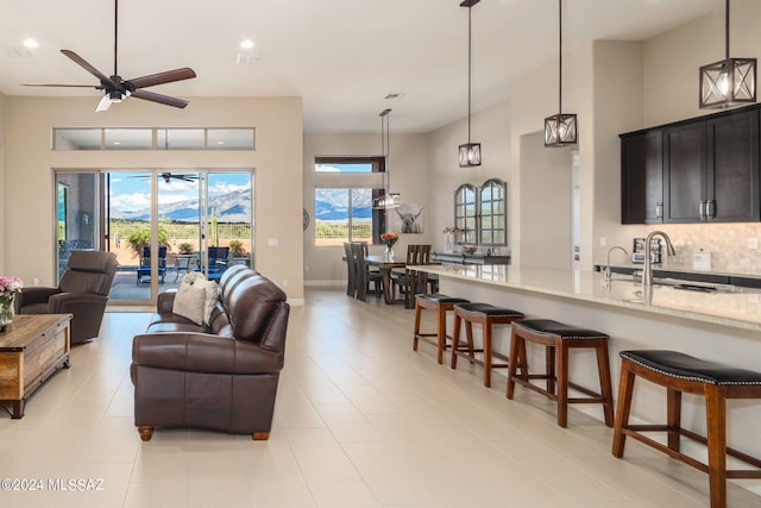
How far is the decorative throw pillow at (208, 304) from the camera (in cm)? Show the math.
Opposite edges: (200, 278), (208, 324)
Real span ≈ 39.9 cm
Apparent span = sqrt((208 - 200)^2 + (324 - 278)^2) = 47 px
Focal length ≈ 600 px
Depth = focal length * real span / apparent span = 600 * 39.9 / 47 = 509.4 cm
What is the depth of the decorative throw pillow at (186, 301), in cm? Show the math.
Opposite edges: (190, 284), (190, 321)
Real span ≈ 31.2 cm
Apparent span = 321 - 284 = 37 px
Depth = focal length * real span / apparent span = 600 * 31.2 / 37 = 505.9 cm
